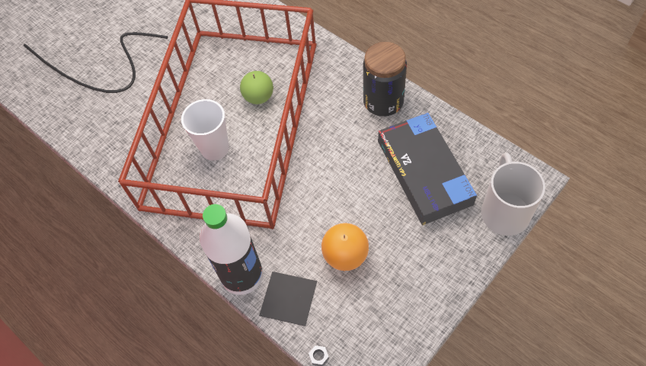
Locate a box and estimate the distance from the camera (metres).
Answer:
(426, 168), 1.056 metres

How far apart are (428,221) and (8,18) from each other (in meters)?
0.954

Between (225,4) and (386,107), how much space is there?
0.352 m

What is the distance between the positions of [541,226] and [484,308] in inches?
11.49

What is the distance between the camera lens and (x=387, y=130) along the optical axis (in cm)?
109.7

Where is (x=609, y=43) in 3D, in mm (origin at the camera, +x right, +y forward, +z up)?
(916, 2067, 445)

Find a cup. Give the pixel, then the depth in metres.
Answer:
(206,122), 1.117 metres

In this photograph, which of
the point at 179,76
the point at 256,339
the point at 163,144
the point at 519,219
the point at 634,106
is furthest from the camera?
the point at 634,106

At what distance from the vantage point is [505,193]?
1.062 m

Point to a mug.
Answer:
(514, 191)

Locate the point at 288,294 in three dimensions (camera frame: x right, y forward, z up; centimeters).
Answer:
(-5.4, 100.0, -17.3)

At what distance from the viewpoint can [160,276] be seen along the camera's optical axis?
69.59 inches

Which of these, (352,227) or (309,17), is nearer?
(352,227)

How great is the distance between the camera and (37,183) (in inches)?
76.29

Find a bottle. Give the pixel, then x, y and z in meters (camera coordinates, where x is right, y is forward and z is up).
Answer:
(230, 250), at (-0.125, 0.873, -0.091)

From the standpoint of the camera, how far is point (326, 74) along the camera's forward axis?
3.969ft

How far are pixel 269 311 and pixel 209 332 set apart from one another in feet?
2.463

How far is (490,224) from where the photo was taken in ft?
3.367

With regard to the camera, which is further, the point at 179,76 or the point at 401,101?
the point at 179,76

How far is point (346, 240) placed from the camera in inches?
38.11

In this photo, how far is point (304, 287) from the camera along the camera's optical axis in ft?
3.295
